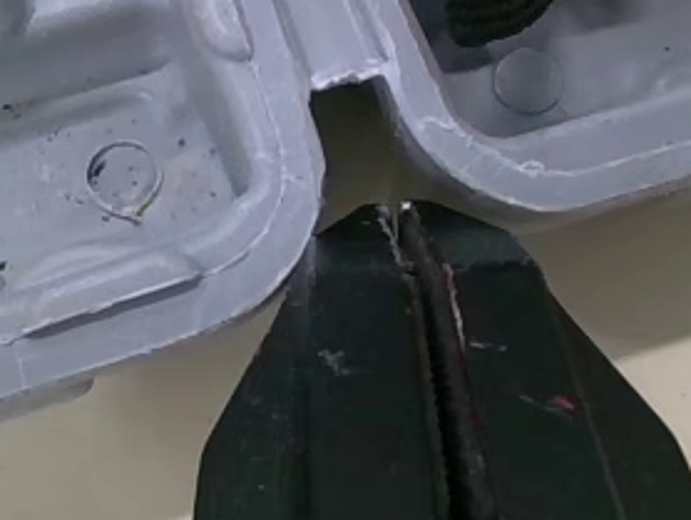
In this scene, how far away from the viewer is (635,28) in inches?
4.43

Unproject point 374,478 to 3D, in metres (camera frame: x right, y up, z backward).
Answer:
(0.002, -0.013, -0.062)

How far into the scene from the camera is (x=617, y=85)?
110mm

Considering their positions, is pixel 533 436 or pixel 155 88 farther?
pixel 155 88

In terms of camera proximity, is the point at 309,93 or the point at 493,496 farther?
the point at 309,93

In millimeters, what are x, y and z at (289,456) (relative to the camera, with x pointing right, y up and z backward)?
(-4, -13, -65)

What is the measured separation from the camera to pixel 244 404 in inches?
2.78

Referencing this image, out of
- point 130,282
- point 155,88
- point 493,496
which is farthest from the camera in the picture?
point 155,88

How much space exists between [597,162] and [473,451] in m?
0.038

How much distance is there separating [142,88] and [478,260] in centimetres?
4.2

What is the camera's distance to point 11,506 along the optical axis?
0.102 metres

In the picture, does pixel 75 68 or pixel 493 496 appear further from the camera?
pixel 75 68

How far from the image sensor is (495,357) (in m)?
0.072

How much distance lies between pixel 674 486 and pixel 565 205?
0.031 meters

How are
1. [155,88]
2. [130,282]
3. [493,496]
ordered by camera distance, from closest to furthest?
[493,496] < [130,282] < [155,88]

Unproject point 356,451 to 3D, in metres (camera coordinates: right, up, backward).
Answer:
(0.001, -0.012, -0.064)

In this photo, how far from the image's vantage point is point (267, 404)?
0.230ft

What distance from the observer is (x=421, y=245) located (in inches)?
3.58

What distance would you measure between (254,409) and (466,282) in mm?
22

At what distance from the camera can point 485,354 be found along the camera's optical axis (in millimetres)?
72

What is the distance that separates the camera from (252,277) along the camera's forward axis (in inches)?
3.31
